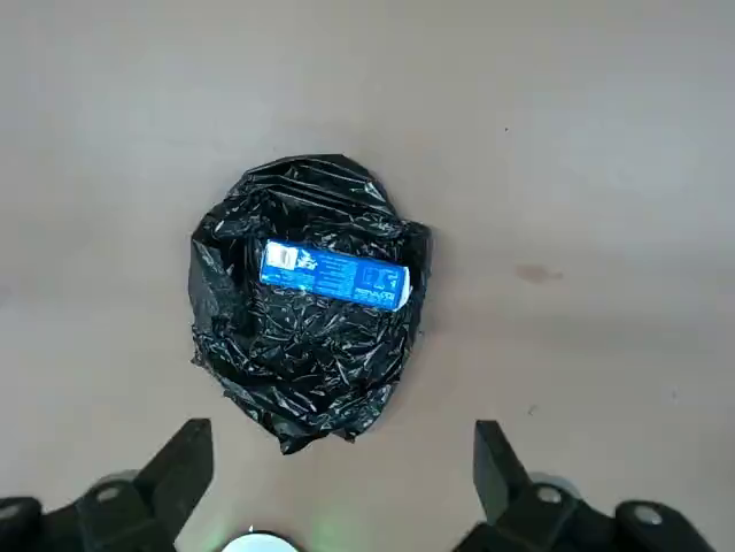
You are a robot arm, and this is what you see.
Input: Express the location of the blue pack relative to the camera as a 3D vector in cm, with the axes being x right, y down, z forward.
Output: (0.2, 0.0, 55.6)
